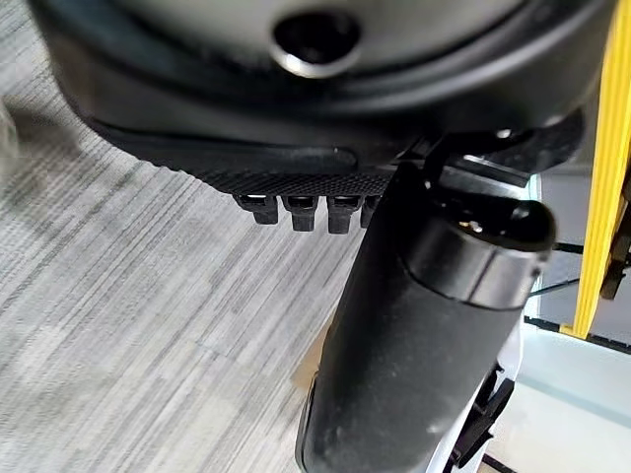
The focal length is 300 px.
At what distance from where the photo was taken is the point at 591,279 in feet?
3.149

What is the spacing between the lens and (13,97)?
0.409 m

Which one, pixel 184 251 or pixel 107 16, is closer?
pixel 107 16

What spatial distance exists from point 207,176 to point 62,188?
0.542m

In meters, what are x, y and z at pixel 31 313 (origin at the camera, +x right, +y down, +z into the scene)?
(-0.470, 0.102, 0.464)

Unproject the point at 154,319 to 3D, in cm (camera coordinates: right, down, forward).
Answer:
(-35.0, 14.2, 59.6)

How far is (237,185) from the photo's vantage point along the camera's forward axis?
4.06 inches

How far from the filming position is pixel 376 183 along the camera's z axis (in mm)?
99

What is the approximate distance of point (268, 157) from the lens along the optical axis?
6.2 centimetres

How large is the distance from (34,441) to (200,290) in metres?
0.359

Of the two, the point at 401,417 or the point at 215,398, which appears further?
the point at 215,398

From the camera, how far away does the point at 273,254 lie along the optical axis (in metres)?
0.783

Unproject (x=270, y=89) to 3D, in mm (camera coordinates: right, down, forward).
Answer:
(-9, -25, 47)

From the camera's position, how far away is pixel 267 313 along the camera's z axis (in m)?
0.805

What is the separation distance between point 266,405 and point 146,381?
0.369 metres

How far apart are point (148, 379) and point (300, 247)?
45.9 centimetres

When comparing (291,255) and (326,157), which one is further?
(291,255)

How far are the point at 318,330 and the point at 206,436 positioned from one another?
0.406 metres

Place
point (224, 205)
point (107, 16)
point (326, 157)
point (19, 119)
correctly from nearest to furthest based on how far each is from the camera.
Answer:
point (107, 16)
point (326, 157)
point (19, 119)
point (224, 205)

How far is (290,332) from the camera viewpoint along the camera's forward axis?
0.881 metres

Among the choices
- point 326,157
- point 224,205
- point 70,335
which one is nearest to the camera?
point 326,157

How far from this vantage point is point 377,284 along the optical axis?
0.202ft

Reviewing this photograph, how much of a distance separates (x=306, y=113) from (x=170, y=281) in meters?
0.644
